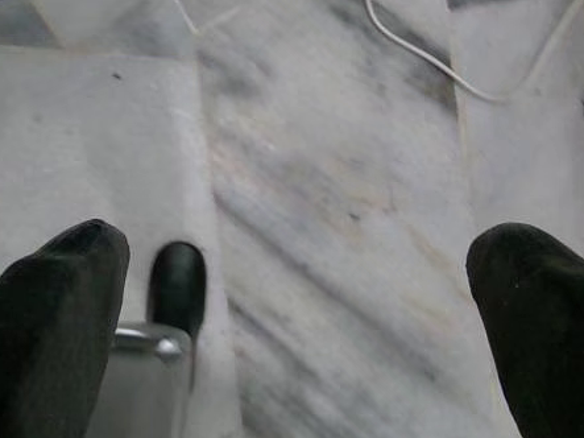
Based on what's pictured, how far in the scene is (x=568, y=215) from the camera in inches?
27.56

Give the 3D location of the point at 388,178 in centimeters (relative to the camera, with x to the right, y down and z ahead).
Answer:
(11.9, -5.0, 67.4)

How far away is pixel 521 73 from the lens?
2.279 ft

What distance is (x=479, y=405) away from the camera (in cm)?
68.1

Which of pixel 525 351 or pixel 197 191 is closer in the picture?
pixel 525 351

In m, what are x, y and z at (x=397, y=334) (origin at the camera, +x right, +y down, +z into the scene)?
(0.130, 0.143, 0.670)

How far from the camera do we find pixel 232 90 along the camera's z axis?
25.74 inches

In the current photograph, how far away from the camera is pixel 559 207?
69.9 centimetres

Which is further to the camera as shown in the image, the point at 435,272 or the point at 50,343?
the point at 435,272

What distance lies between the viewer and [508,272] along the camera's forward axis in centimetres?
9.1

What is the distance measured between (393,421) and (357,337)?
11.4 centimetres

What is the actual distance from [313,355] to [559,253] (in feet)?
1.95

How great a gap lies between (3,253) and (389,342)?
1.586 ft

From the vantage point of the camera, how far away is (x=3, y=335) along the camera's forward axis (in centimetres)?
6.1

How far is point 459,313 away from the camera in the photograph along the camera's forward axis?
0.68 meters

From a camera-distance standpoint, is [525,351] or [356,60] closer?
[525,351]

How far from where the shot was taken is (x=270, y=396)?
2.135 feet

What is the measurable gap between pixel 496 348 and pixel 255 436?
61.1cm

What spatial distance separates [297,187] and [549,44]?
371 millimetres

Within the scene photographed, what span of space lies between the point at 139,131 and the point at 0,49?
19.4 cm

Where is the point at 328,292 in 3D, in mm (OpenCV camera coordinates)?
(44, 91, 662)
